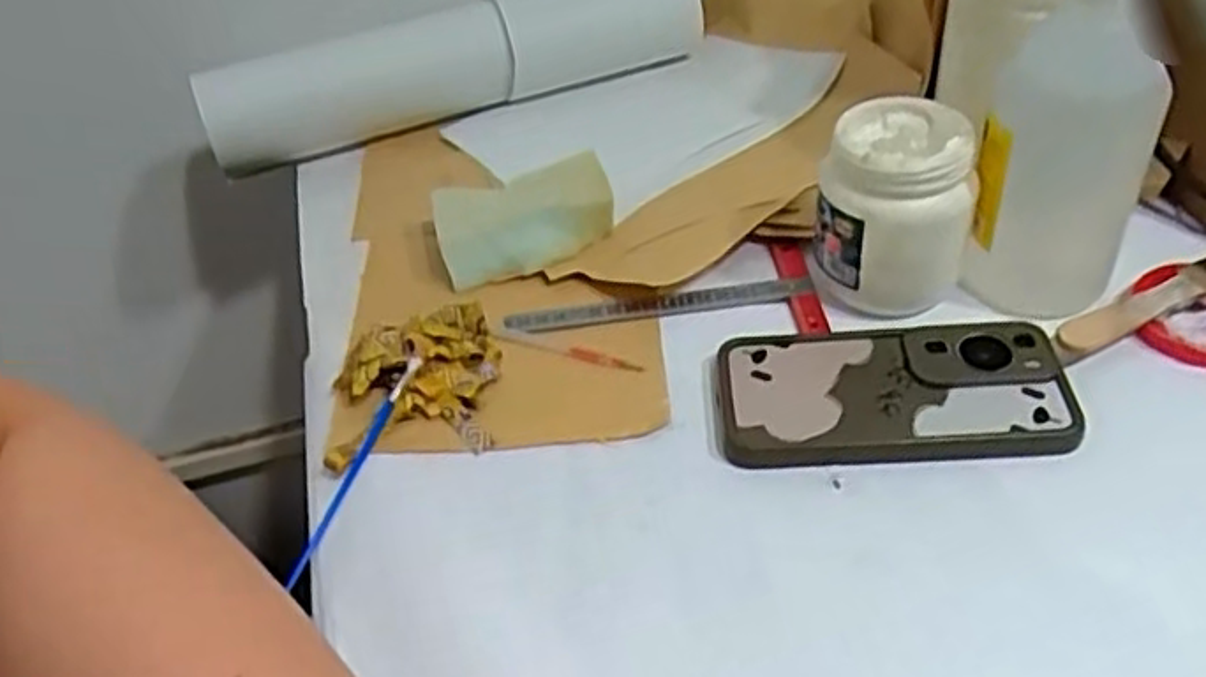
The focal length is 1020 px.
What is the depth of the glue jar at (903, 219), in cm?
53.1
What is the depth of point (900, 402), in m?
0.490
